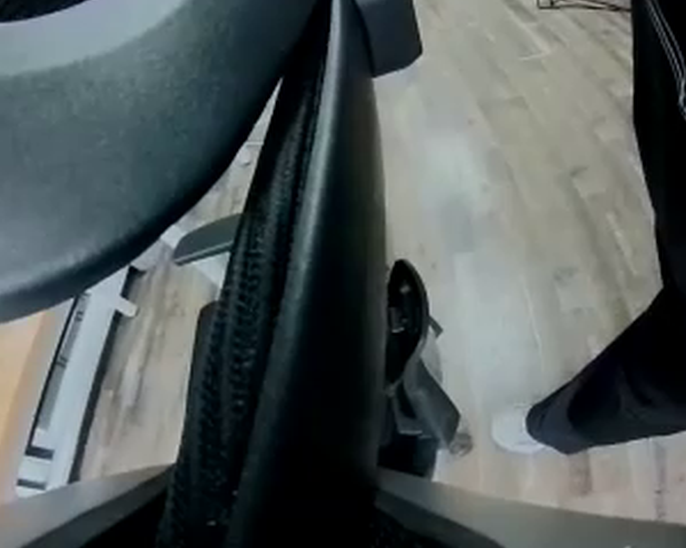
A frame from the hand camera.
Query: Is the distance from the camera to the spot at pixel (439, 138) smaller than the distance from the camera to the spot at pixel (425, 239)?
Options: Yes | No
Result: No
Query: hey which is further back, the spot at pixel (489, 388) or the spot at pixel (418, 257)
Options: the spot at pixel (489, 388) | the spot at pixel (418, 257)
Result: the spot at pixel (418, 257)
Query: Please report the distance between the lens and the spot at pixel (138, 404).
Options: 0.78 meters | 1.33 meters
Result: 1.33 meters
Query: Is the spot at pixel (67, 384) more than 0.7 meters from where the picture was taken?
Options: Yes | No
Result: Yes
